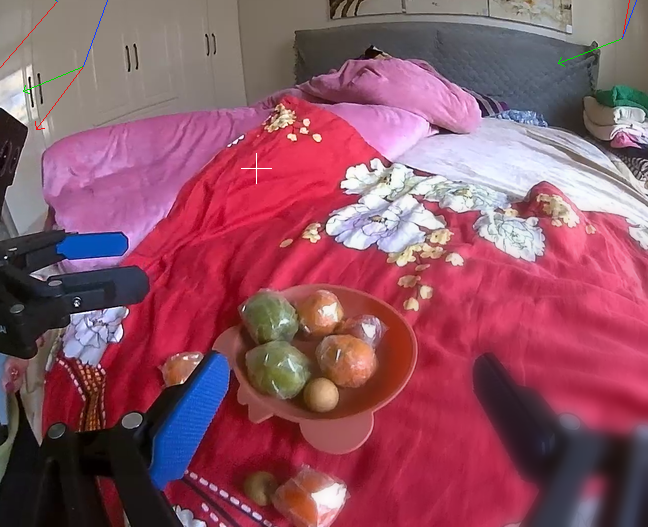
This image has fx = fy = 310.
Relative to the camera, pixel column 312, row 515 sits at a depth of 13 cm.
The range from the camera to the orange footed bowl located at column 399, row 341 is 23 cm.
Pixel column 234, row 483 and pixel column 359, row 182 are 49 cm apart.
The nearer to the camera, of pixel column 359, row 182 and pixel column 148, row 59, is pixel column 359, row 182.
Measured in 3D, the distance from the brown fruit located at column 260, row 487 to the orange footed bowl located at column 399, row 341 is 15 cm.
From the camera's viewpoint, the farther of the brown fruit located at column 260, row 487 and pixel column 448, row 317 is pixel column 448, row 317.
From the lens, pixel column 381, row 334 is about 25 cm away.
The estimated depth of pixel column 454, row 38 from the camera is 145 cm.
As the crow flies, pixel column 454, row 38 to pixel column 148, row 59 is 216 cm.
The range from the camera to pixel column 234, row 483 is 17 cm.
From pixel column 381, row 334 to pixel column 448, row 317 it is 7 cm.
